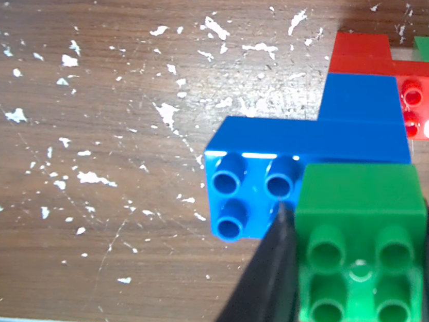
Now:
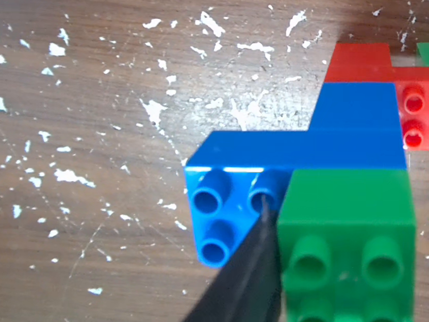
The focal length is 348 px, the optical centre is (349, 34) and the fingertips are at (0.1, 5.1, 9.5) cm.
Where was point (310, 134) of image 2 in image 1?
[318, 123]
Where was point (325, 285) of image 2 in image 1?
[340, 271]
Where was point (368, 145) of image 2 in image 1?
[374, 134]
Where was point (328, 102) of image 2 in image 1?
[334, 94]
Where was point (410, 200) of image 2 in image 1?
[417, 186]
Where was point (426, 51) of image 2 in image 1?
[423, 45]
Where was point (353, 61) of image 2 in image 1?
[355, 52]
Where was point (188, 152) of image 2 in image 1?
[203, 148]
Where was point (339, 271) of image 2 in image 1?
[354, 258]
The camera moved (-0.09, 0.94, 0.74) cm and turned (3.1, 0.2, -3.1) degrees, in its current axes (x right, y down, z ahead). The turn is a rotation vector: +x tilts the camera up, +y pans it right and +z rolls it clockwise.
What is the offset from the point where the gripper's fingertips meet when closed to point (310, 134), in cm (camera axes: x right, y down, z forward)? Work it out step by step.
In image 1: (318, 123)
Lens distortion: small
Without the rotation = (318, 123) rotated by (-3.1, -0.2, 3.1) degrees = (311, 142)
Disparity in y = 142 - 134 = 8 px, too small to triangulate
Depth ~ 10.8 cm
Right of the camera ~ -1.2 cm
Down from the camera ~ 2.9 cm
Offset = (right, down, depth) - fingertips = (-1.2, 2.9, 10.8) - (0.1, 5.1, 9.5) = (-1.3, -2.2, 1.3) cm
If I closed now, would that point be between the fingertips? no
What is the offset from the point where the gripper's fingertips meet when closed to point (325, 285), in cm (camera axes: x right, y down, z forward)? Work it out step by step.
In image 1: (340, 271)
Lens distortion: small, but non-square pixels can throw off triangulation
Depth ~ 7.8 cm
Right of the camera ~ -0.6 cm
Down from the camera ~ 5.2 cm
Offset = (right, down, depth) - fingertips = (-0.6, 5.2, 7.8) - (0.1, 5.1, 9.5) = (-0.7, 0.1, -1.7) cm
If I closed now, would that point be between the fingertips? yes
